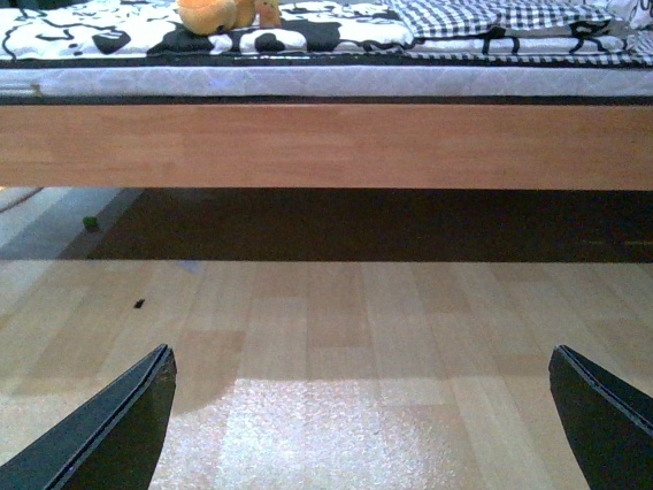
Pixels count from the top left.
Can you tell me which is farther away, point (151, 94) or point (33, 459)?
a. point (151, 94) b. point (33, 459)
-> a.
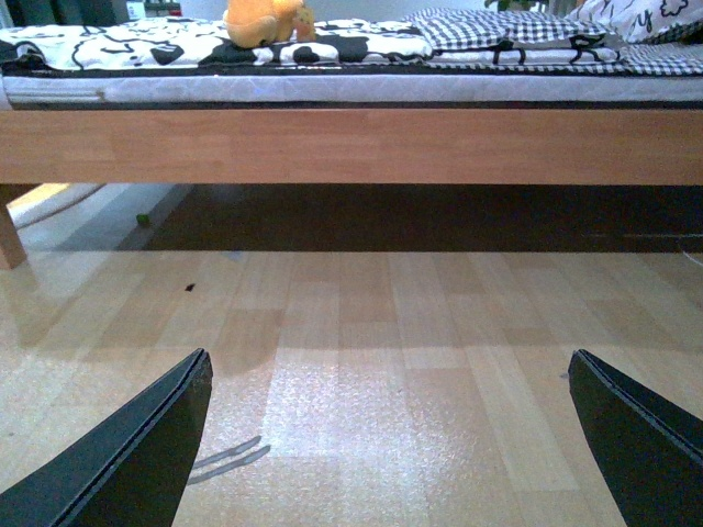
Can you tell me which is farther away, point (600, 399) or point (347, 113)?
a. point (347, 113) b. point (600, 399)
-> a.
